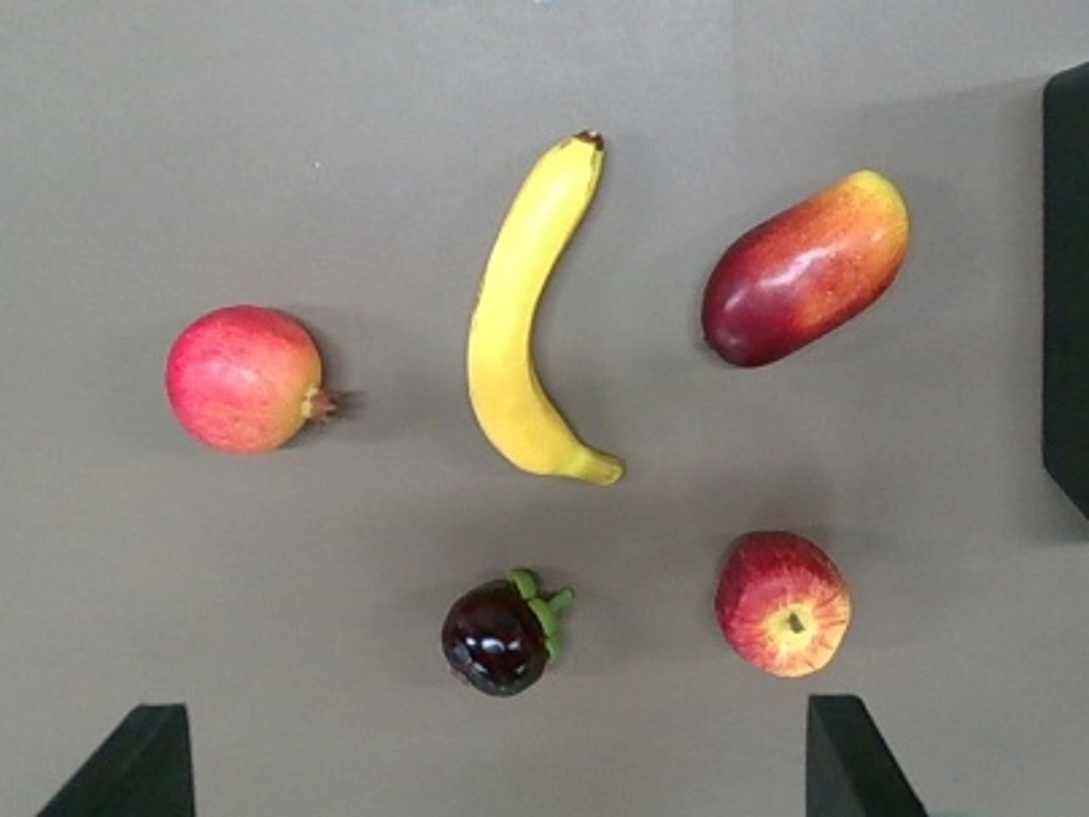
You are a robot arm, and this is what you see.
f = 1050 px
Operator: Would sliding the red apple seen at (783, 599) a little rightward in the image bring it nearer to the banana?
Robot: no
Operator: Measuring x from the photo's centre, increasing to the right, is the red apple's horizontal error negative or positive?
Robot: positive
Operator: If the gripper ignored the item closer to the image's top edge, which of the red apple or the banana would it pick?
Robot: the red apple
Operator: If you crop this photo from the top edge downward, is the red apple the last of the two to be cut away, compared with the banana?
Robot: yes
